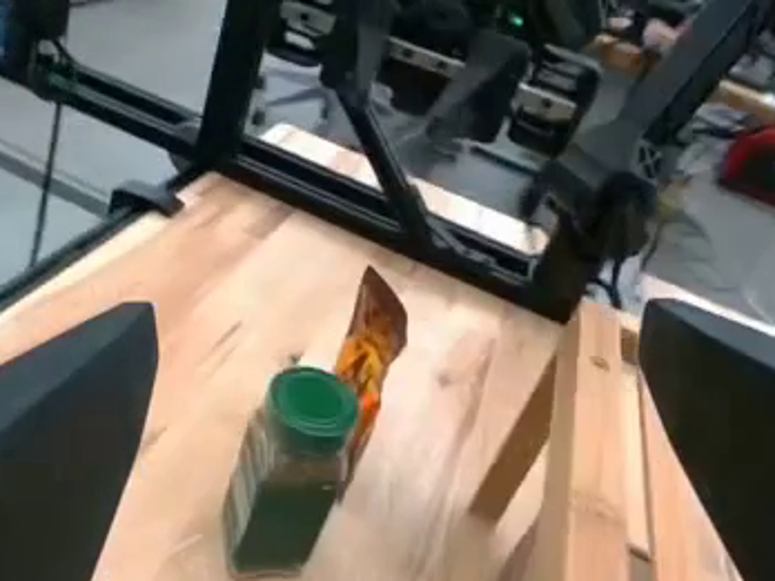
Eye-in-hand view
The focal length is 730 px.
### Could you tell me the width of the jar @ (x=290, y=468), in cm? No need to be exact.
5 centimeters

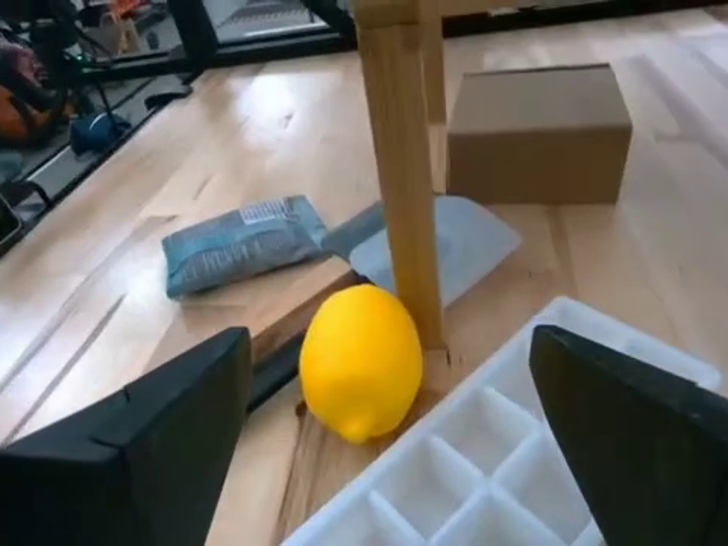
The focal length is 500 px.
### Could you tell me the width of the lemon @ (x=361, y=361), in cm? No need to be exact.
5 centimeters

